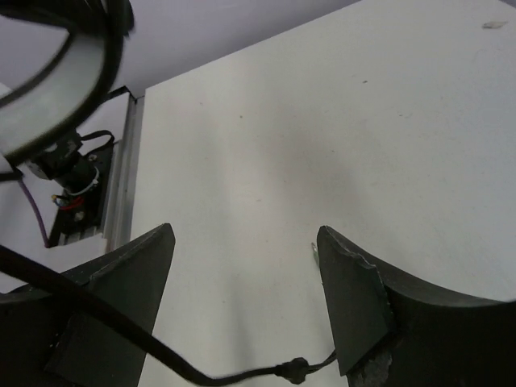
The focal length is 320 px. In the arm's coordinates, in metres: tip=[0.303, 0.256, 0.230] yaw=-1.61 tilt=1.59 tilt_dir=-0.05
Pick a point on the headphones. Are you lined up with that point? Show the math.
Headphones: pixel (69, 88)
Going straight down, the gripper lands at: (312, 352)
Error right in the picture ≈ -0.067 m
Error up in the picture ≈ 0.049 m
Picture right, in the arm's axes = (cos(yaw), sin(yaw)) = (cos(-1.61), sin(-1.61)) = (-0.039, -0.999)
Picture up, in the arm's axes = (-sin(yaw), cos(yaw)) = (0.999, -0.039)
Move = error right * picture right + error up * picture up = -0.067 * (-0.039, -0.999) + 0.049 * (0.999, -0.039) = (0.052, 0.065) m
New position = tip + move = (0.303, 0.256) + (0.052, 0.065) = (0.355, 0.321) m
Distance to move = sqrt(0.052^2 + 0.065^2) = 0.083 m
Lined up (within 0.02 m)? 0.083 >= 0.02, so no
